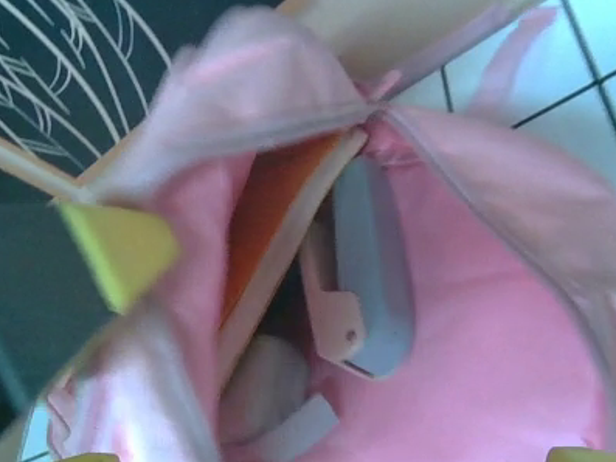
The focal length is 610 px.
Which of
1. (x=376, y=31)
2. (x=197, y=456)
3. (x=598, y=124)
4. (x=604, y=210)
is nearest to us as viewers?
(x=197, y=456)

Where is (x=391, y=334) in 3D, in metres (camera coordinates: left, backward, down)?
(-0.043, -0.314, 0.053)

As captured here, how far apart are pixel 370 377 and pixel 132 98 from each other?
0.366m

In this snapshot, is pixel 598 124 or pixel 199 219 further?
pixel 598 124

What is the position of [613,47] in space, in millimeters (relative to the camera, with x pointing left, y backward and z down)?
(-194, -389, -117)

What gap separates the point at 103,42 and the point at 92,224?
0.391m

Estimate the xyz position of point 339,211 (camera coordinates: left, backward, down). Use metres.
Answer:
(-0.017, -0.345, -0.011)

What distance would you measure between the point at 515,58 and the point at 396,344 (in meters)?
0.246

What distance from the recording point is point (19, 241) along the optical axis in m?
0.166

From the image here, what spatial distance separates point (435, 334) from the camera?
322mm

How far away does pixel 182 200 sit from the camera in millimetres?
230

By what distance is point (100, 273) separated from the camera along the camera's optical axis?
173 millimetres

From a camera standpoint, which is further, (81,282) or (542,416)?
(542,416)

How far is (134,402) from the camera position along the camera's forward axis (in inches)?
7.74

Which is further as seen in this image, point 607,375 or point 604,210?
point 604,210

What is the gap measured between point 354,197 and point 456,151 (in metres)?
0.064

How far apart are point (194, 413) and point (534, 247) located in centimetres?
16.5

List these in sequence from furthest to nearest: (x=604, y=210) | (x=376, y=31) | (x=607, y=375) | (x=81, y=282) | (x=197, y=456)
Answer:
(x=376, y=31) > (x=604, y=210) > (x=607, y=375) > (x=197, y=456) > (x=81, y=282)

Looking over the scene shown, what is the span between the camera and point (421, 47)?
510 millimetres

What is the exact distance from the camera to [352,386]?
333mm

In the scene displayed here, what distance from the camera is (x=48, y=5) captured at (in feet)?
1.605

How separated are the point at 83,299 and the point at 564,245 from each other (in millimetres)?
205

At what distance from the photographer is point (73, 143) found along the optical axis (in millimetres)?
607
